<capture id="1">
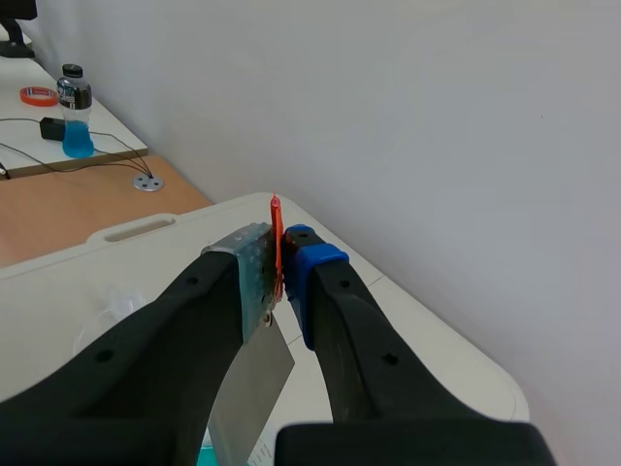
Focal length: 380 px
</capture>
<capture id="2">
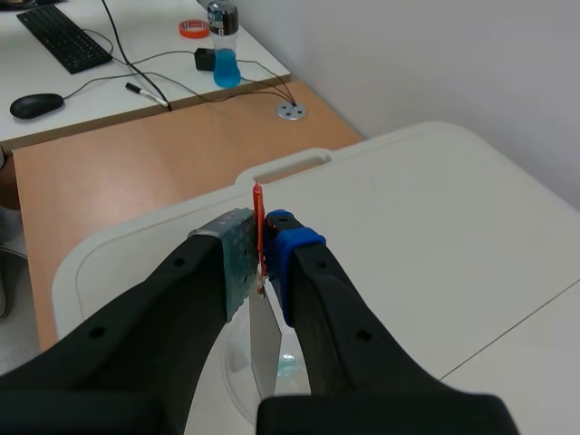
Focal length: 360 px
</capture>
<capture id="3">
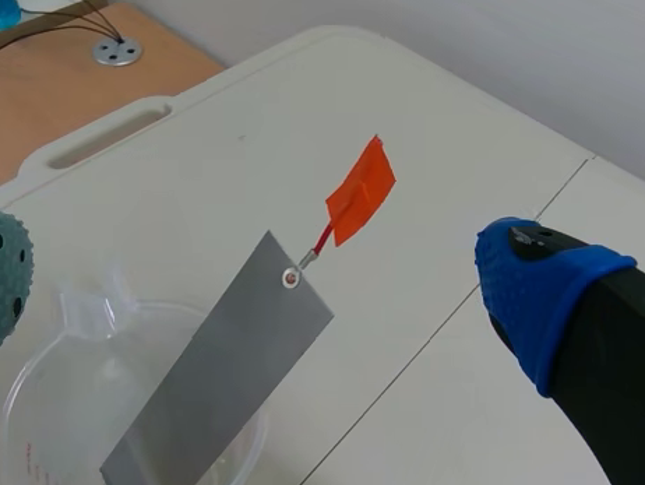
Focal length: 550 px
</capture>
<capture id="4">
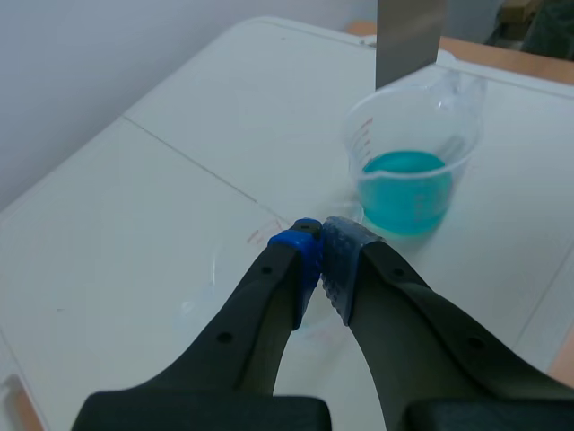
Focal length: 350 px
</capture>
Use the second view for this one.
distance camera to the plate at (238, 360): 29.1 cm
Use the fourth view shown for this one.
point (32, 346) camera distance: 32.9 cm
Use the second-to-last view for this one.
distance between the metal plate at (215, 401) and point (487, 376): 18.5 cm
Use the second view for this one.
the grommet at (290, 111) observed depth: 88.8 cm
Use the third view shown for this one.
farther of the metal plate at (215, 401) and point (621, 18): point (621, 18)
